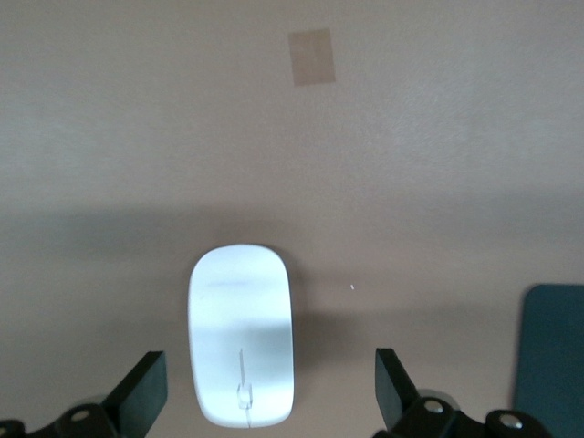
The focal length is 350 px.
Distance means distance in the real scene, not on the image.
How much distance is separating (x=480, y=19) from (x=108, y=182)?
0.230 metres

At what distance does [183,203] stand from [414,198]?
13.5 cm

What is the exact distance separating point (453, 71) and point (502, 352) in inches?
6.80

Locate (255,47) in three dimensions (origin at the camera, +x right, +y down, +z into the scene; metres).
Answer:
(-0.022, -0.097, 0.195)

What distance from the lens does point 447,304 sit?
0.706 ft

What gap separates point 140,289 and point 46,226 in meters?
0.066

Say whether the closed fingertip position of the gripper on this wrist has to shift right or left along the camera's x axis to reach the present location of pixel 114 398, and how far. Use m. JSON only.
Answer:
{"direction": "left", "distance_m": 0.049}

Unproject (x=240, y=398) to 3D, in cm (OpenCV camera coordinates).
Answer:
(-3.3, 10.5, 21.1)

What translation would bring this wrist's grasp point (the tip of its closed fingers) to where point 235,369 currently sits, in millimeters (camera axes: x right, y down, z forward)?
(-24, 23, 41)

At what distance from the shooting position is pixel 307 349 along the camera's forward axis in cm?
21.9

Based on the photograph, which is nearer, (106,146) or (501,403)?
(106,146)

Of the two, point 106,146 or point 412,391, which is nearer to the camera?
point 412,391

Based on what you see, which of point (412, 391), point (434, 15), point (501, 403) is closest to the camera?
point (412, 391)

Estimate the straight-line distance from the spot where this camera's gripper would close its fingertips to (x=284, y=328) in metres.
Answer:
0.039

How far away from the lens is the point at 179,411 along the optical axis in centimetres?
22.3

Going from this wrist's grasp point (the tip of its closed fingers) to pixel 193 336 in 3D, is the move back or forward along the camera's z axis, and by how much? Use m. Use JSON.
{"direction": "forward", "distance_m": 0.039}

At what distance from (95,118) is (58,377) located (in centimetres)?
16.1

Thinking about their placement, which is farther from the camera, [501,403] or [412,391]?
[501,403]

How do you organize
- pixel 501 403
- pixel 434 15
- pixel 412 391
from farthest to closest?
1. pixel 501 403
2. pixel 434 15
3. pixel 412 391

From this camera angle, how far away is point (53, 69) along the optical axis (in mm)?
196

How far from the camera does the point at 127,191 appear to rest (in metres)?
0.205

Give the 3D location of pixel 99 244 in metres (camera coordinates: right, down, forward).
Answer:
(-0.116, 0.013, 0.209)

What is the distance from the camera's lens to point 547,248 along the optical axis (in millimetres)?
211

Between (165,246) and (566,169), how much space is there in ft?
0.788

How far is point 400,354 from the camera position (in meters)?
0.219

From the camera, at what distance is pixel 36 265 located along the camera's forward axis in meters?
0.210

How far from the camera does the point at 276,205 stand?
20.7 centimetres
